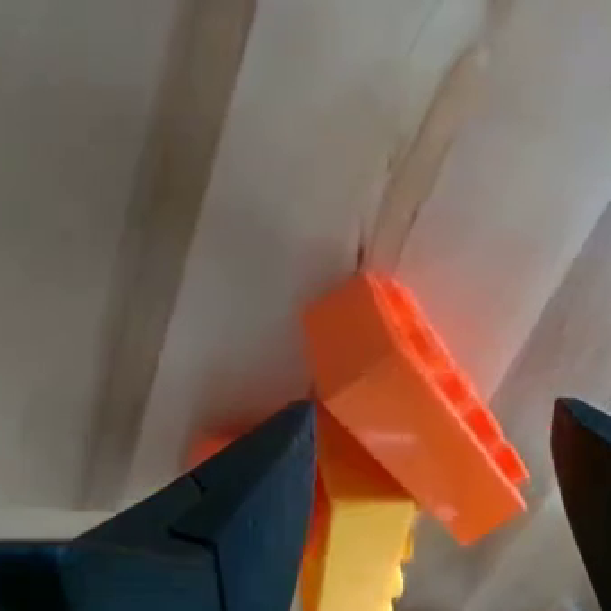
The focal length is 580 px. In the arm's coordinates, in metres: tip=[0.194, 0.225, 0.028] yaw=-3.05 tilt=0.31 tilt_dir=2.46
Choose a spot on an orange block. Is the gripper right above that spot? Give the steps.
Orange block: at (393, 386)
Going straight down, the gripper lands at: (434, 408)
Gap right in the image: about -0.009 m
Gap up in the image: about 0.006 m
Image right, in the arm's axes = (cos(yaw), sin(yaw)) = (cos(-3.05), sin(-3.05)) = (-0.996, -0.091)
Image up, in the arm's axes = (-sin(yaw), cos(yaw)) = (0.091, -0.996)
Move = gap right * image right + gap up * image up = -0.009 * (-0.996, -0.091) + 0.006 * (0.091, -0.996) = (0.010, -0.005) m
Goal = tip + move = (0.194, 0.225) + (0.010, -0.005) = (0.204, 0.220) m
Length of the move = sqrt(0.010^2 + (-0.005)^2) = 0.011 m
Lined up (within 0.02 m)? 0.011 < 0.02, so yes
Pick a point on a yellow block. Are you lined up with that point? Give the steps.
Yellow block: at (361, 527)
Going straight down, the gripper lands at: (434, 408)
Gap right in the image: about -0.016 m
Gap up in the image: about -0.031 m
Image right, in the arm's axes = (cos(yaw), sin(yaw)) = (cos(-3.05), sin(-3.05)) = (-0.996, -0.091)
Image up, in the arm's axes = (-sin(yaw), cos(yaw)) = (0.091, -0.996)
Move = gap right * image right + gap up * image up = -0.016 * (-0.996, -0.091) + (-0.031) * (0.091, -0.996) = (0.013, 0.032) m
Goal = tip + move = (0.194, 0.225) + (0.013, 0.032) = (0.207, 0.257) m
Length of the move = sqrt(0.013^2 + 0.032^2) = 0.035 m
Lined up (within 0.02 m)? 0.035 >= 0.02, so no
